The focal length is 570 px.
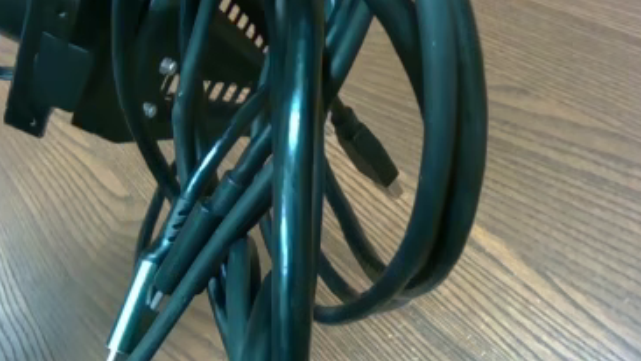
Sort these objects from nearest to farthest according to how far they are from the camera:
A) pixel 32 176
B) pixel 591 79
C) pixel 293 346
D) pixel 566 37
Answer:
pixel 293 346
pixel 591 79
pixel 566 37
pixel 32 176

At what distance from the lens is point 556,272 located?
35.9cm

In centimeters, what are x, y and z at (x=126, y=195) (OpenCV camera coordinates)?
(-17.3, 1.3, 49.8)

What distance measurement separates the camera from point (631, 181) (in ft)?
1.264

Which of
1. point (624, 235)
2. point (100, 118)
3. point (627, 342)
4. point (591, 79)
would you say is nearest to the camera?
point (100, 118)

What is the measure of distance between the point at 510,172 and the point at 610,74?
4.65 inches

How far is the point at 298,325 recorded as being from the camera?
7.6 cm

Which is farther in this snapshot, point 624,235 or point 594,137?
point 594,137

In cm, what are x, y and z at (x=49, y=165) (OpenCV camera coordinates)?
(-27.1, -1.5, 55.3)

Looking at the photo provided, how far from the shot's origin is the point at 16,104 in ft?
0.582

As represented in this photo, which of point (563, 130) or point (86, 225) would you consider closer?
point (563, 130)

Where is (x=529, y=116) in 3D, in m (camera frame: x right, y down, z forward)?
(0.157, -0.048, 0.440)

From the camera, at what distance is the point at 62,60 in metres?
0.171

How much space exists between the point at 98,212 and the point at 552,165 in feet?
1.220

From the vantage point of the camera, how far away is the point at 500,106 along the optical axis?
0.453 metres

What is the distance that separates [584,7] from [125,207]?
43.0cm

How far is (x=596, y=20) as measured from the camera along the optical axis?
0.485 m

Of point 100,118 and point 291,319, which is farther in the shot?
point 100,118

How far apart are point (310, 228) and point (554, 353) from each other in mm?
300

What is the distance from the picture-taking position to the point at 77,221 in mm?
493

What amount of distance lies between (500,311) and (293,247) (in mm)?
307

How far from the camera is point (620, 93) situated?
1.416ft

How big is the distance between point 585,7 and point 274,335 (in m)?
0.508
